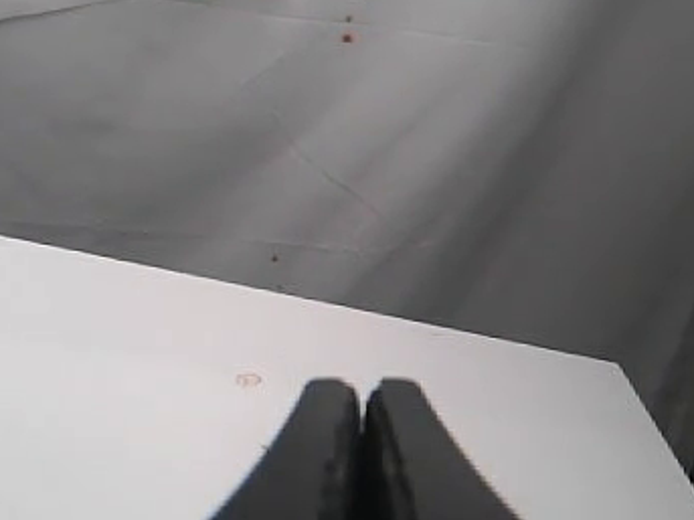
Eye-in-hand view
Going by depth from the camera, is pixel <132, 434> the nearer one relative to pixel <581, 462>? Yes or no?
yes
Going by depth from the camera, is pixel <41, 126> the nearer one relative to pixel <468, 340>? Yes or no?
no
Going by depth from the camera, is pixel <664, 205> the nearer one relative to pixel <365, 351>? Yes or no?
no
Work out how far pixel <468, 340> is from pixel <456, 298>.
342 mm
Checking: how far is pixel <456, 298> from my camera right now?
1035 mm
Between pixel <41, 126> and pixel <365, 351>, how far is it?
461 mm
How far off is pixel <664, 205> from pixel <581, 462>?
492 mm
